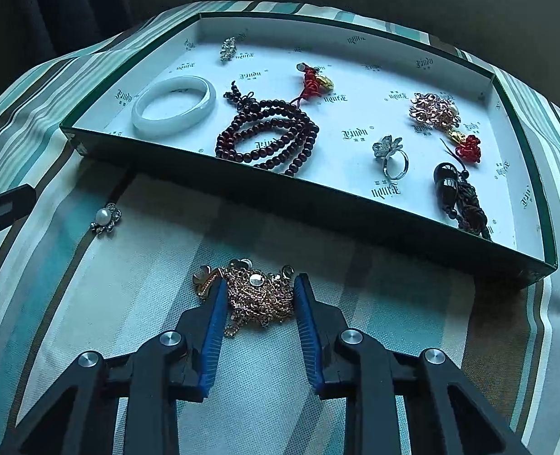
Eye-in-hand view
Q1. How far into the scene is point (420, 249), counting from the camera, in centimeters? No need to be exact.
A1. 12 cm

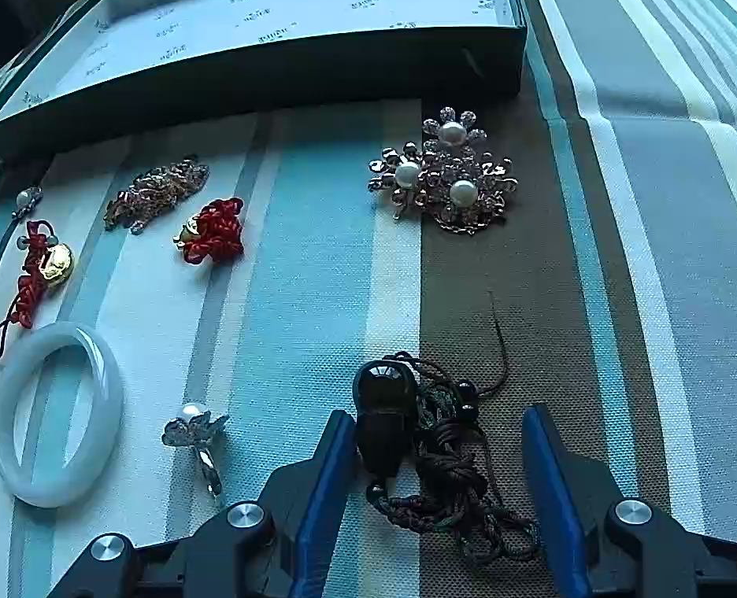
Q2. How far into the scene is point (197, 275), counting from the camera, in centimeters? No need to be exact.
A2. 17 cm

